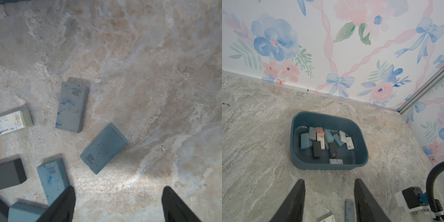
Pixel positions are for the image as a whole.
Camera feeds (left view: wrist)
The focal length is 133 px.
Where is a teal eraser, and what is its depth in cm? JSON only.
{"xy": [103, 148], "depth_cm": 13.0}
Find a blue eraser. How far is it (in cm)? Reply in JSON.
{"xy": [52, 180], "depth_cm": 13.7}
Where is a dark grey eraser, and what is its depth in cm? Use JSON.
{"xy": [2, 175], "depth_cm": 14.3}
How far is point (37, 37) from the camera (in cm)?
14.0
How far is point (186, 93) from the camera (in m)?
0.128
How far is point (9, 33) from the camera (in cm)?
14.2
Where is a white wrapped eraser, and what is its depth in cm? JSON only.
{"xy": [9, 122], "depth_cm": 13.5}
